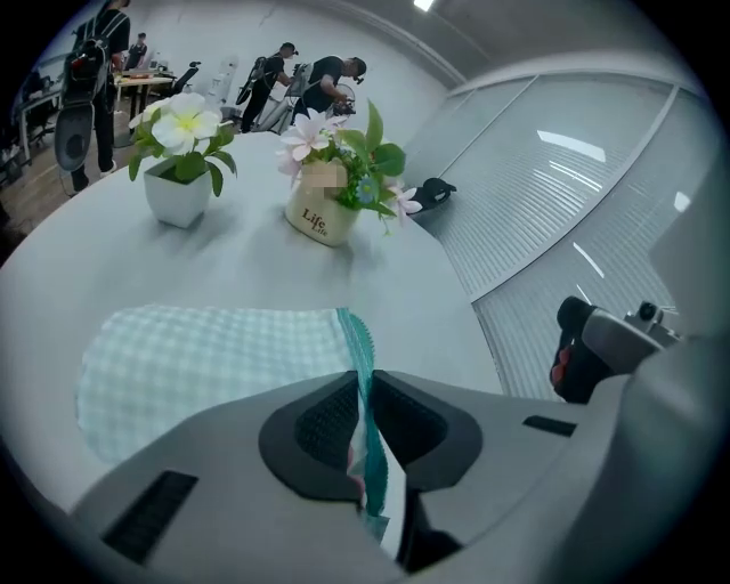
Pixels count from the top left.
lens-to-spot at [244, 179] distance: 26.8 centimetres
lens-to-spot at [419, 298] distance: 37.7 centimetres
camera range to the spot at [507, 368]: 41.5 centimetres
measured depth of the spot at [514, 204]: 56.7 centimetres
